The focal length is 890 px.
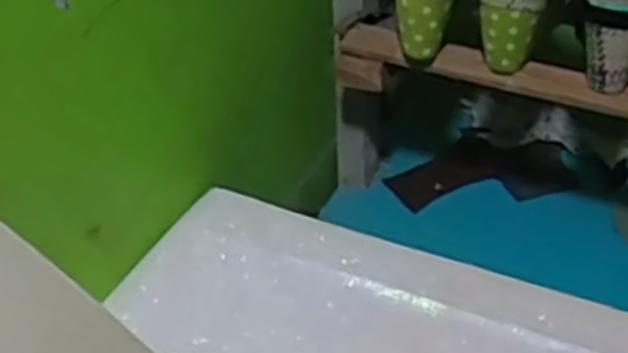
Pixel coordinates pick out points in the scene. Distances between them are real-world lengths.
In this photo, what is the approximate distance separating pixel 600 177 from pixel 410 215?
264mm

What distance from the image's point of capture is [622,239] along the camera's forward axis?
1.014 m

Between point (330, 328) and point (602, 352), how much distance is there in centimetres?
22.6

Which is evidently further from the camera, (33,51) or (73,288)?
(33,51)

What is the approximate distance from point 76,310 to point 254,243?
0.268 m

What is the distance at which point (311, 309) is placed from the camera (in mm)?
758

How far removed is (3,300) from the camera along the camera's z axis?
55.2cm

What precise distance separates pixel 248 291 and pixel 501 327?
21.9 cm

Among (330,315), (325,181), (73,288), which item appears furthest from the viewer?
(325,181)

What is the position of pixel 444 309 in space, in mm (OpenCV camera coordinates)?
(111, 113, 738)

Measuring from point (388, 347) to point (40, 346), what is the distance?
0.920 ft

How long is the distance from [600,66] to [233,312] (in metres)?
0.393

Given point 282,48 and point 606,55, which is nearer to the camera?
point 606,55

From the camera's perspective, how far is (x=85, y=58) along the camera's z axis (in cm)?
68.2

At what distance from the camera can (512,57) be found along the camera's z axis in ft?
2.735

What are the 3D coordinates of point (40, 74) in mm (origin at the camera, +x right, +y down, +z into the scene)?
(-195, -72, 672)

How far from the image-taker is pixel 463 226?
1.058m

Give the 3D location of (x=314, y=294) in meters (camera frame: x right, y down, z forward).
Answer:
(0.001, 0.103, 0.770)

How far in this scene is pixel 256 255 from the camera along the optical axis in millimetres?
810

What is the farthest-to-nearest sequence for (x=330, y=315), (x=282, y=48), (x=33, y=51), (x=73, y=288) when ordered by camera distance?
1. (x=282, y=48)
2. (x=330, y=315)
3. (x=33, y=51)
4. (x=73, y=288)

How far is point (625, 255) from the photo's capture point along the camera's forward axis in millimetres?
995

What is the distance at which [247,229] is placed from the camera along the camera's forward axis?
0.829m

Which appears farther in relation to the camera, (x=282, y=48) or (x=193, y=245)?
(x=282, y=48)
